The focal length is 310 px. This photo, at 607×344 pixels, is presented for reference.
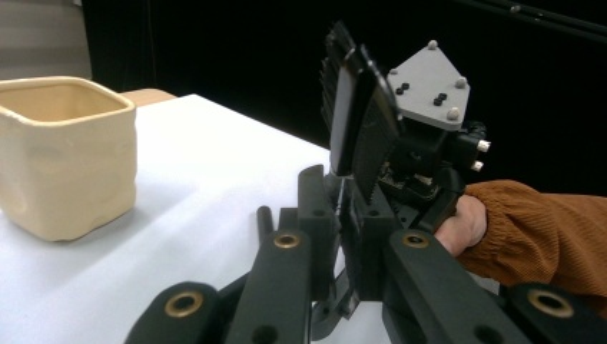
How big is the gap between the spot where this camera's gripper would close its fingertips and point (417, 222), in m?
0.088

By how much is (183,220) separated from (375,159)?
28.1 cm

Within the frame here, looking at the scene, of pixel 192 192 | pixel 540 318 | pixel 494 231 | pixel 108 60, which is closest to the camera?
pixel 540 318

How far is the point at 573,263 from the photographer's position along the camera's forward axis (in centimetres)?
24.7

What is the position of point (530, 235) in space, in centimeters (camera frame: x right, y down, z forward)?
(18.2, 5.1, 24.8)

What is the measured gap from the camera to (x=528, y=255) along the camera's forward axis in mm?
249

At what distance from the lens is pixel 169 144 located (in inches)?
16.87

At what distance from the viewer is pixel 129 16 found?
1177 millimetres

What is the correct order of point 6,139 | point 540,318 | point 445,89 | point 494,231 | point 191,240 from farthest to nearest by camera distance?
point 191,240 → point 494,231 → point 6,139 → point 445,89 → point 540,318

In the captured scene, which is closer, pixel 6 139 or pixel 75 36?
pixel 6 139

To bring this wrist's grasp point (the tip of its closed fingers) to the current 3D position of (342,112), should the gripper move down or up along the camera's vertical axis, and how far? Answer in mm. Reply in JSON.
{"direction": "up", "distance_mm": 22}

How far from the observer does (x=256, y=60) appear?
108.9cm

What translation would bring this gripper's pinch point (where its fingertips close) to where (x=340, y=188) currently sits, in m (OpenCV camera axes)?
(0.001, -0.003, -0.026)

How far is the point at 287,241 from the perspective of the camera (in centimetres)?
7.3

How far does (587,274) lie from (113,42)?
1.471 meters

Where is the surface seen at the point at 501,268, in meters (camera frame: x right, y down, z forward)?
(0.167, 0.081, 0.260)

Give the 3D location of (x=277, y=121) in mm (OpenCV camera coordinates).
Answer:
(-99, -189, 1145)

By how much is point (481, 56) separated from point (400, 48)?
0.735ft

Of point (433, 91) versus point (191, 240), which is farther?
point (191, 240)

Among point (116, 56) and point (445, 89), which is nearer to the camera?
point (445, 89)

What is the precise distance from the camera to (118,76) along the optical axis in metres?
1.281

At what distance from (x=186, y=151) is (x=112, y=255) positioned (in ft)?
0.644

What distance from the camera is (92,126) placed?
22.0 cm

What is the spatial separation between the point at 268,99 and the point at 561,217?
985 millimetres

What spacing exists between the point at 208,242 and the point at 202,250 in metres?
0.011

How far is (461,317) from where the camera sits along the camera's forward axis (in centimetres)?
4.9

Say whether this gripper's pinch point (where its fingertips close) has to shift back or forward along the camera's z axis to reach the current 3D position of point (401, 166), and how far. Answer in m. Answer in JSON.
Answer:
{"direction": "forward", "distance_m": 0.076}
